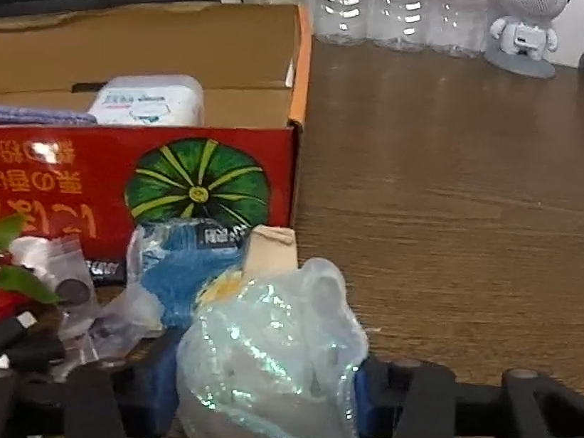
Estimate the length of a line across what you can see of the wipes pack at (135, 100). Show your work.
True size ≈ 6.3 cm
Edge pixels: (94, 100), (203, 100)
Apparent size = 203 - 94 = 109 px
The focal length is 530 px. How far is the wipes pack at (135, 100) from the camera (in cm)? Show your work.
Distance = focal length × true size / apparent size = 530 × 6.3 / 109 = 30.6 cm
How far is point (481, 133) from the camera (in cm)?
36.3
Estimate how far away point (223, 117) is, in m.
0.373
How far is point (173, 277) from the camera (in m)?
0.201
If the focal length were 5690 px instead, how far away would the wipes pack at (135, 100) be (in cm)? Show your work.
Distance = focal length × true size / apparent size = 5690 × 6.3 / 109 = 328.9 cm
